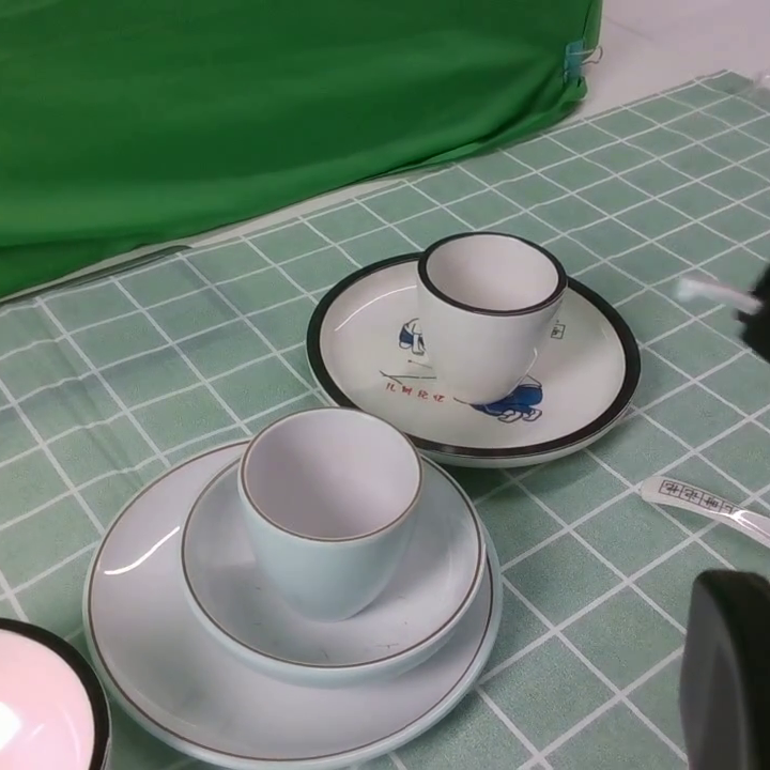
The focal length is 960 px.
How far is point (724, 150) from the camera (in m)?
0.80
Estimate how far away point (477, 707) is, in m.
0.41
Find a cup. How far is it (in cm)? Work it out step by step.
Location: (328, 472)
Opposite edges: (330, 409), (330, 620)
Apparent span = 620 − 409 = 211 px
Actual span ≈ 8.9 cm
Depth = focal length × actual span ÷ apparent span = 960 × 8.9 ÷ 211 = 40.5 cm
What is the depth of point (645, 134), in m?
0.81
